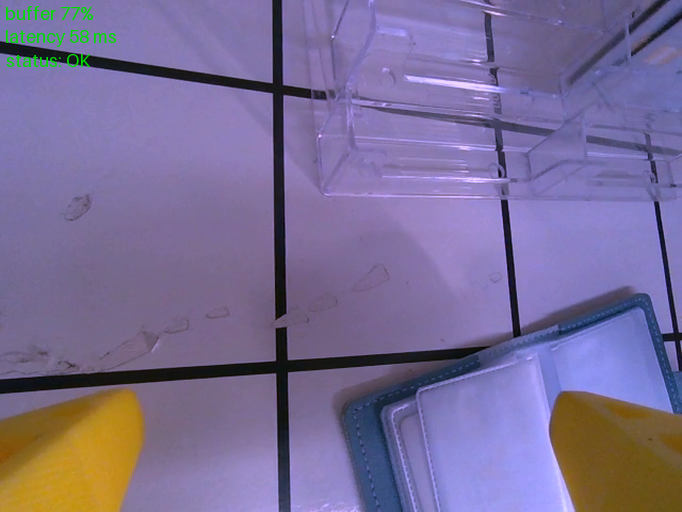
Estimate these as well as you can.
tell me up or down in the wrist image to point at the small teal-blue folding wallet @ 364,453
Down

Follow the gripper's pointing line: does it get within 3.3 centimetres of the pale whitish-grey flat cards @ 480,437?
Nope

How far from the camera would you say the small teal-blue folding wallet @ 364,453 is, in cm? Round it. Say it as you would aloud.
Fourteen centimetres

